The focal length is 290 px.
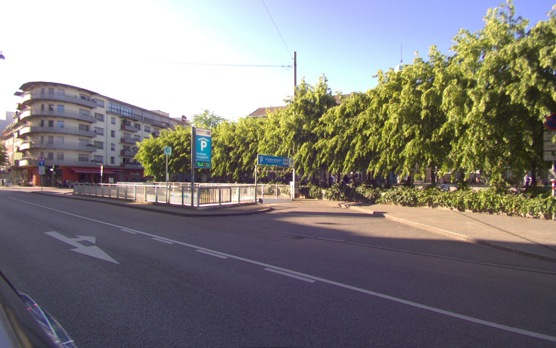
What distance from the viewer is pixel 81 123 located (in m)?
55.4

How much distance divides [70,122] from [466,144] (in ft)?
205

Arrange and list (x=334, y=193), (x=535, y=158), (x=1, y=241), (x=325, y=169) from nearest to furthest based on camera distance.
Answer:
(x=1, y=241)
(x=535, y=158)
(x=334, y=193)
(x=325, y=169)

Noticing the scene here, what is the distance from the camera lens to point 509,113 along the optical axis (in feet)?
35.6

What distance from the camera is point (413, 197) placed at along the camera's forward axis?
1435 cm

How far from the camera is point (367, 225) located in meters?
10.0

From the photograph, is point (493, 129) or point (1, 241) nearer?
point (1, 241)

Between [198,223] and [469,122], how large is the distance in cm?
1138

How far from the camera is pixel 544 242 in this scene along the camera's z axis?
688 cm

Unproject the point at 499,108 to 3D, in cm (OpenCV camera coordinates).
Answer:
(829, -232, 1062)

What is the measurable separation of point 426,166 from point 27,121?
68462 millimetres

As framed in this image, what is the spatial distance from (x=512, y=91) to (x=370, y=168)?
7117 millimetres

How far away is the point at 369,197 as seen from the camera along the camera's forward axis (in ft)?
54.4

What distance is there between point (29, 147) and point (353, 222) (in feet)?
201

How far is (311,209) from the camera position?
49.4 feet

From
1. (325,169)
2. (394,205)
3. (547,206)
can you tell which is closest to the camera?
(547,206)

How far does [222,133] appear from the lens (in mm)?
29193

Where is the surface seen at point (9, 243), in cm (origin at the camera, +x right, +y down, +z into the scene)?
(-608, 158, 665)

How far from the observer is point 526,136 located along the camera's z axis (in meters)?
10.3

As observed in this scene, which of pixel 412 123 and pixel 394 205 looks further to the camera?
pixel 394 205

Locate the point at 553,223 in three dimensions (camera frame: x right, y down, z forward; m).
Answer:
(9.22, 1.60, 9.53)

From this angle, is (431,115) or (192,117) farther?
(192,117)

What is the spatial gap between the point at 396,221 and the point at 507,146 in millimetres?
5372
